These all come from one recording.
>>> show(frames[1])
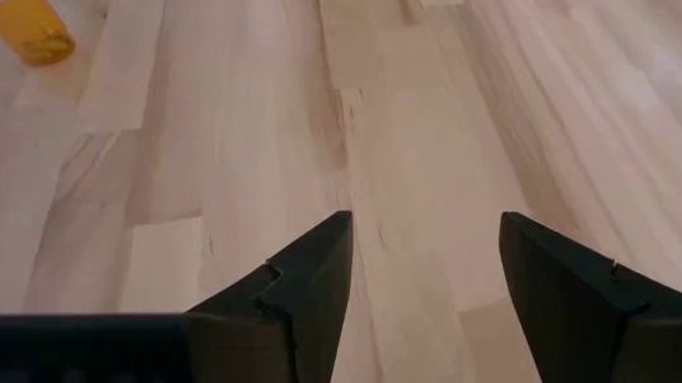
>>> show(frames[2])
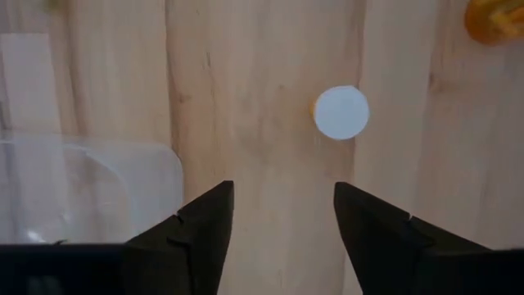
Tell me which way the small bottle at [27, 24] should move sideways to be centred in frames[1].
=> right
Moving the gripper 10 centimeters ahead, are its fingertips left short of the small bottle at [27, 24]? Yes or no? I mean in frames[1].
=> yes
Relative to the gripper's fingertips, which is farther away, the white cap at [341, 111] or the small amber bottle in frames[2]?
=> the small amber bottle
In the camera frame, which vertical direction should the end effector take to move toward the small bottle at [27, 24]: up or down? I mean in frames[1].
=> up
